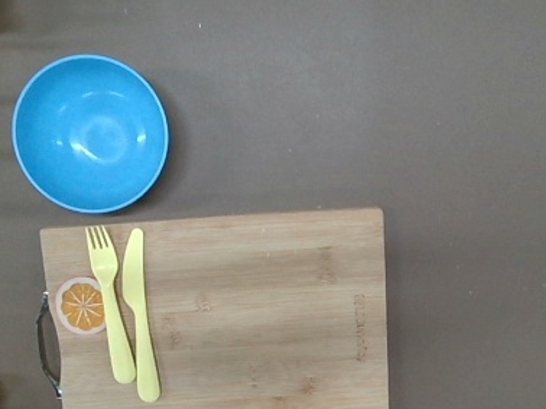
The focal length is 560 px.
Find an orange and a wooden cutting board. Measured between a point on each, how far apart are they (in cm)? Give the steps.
Orange: at (78, 299), depth ≈ 54.1 cm
Wooden cutting board: at (267, 302), depth ≈ 54.6 cm
Offset in the image plane ≈ 18.3 cm
Depth offset = 54.6 - 54.1 = 0.5 cm
Total distance = sqrt(offset in the image plane^2 + depth offset^2) = sqrt(18.3^2 + 0.5^2) = 18.3 cm
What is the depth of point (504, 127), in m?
0.54
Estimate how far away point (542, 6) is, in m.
0.52
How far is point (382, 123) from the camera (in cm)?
53.5
